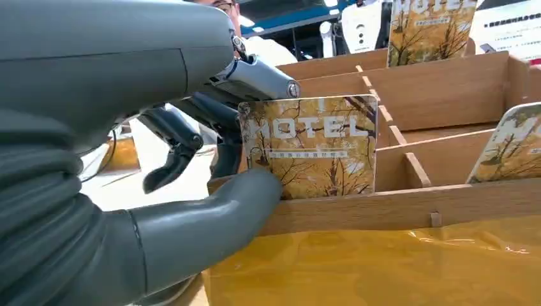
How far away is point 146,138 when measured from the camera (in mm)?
554

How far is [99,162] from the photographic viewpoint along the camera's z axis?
593 millimetres

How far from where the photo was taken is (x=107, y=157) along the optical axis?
605 mm

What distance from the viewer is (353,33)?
6.048ft
